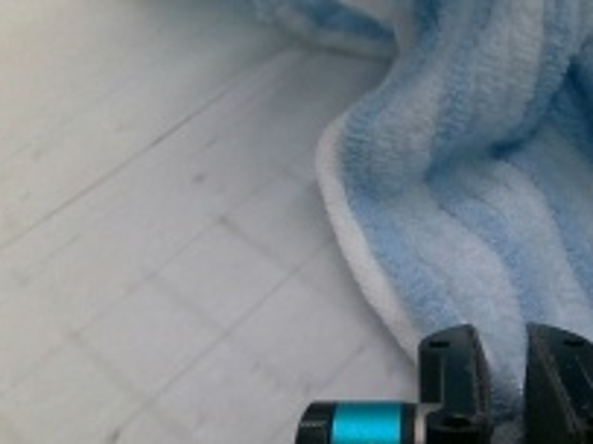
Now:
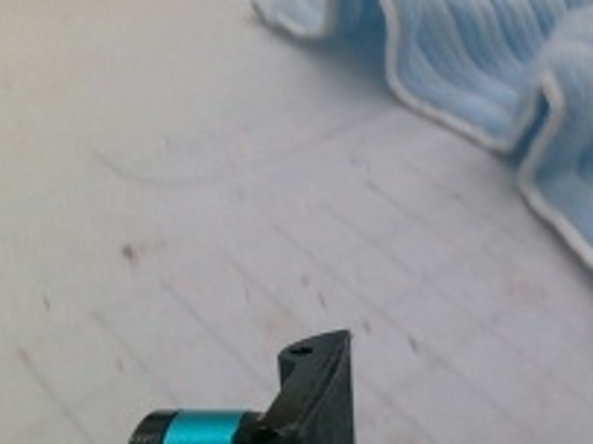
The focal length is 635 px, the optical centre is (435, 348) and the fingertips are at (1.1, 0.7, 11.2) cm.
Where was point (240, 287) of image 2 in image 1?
out of view
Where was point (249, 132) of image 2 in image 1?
[42, 159]
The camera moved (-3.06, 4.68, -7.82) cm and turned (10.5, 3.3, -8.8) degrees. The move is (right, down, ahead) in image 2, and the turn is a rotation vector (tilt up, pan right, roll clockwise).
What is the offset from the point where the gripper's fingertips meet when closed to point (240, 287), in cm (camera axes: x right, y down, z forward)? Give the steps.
Same point in image 1: out of view, so can't triangulate
Estimated depth: about 18.1 cm
Right of the camera = (x - centre x) * depth / focal length = (240 - 435) * 18.1 / 635 = -5.6 cm
Down from the camera = (y - centre y) * depth / focal length = (287 - 348) * 18.1 / 635 = -1.7 cm
Offset = (right, down, depth) - fingertips = (-5.6, -1.7, 18.1) - (1.1, 0.7, 11.2) = (-6.7, -2.4, 6.9) cm
Would the fingertips close on that exact spot? no
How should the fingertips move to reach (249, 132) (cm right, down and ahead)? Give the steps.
Same point in image 1: (42, 159)
Lens distortion: small
Without the rotation = (42, 159) rotated by (-10.5, -3.3, 8.8) degrees = (34, 216)
Parallax in x = 34 - 249 = -215 px
Pixels from centre = 34 - 435 = -401 px
Depth = (focal length * move right - pixels from centre * move ahead) / parallax = (635 * (-3.06) - (-401) * (-7.82)) / (-215) = (-1943.1 - 3135.82) / (-215) = -5078.92 / (-215) = 23.6 cm
Right of the camera = (x - centre x) * depth / focal length = (249 - 435) * 23.6 / 635 = -6.9 cm
Down from the camera = (y - centre y) * depth / focal length = (132 - 348) * 23.6 / 635 = -8.0 cm
Offset = (right, down, depth) - fingertips = (-6.9, -8.0, 23.6) - (1.1, 0.7, 11.2) = (-8.0, -8.7, 12.4) cm
Would the fingertips close on that exact spot? no
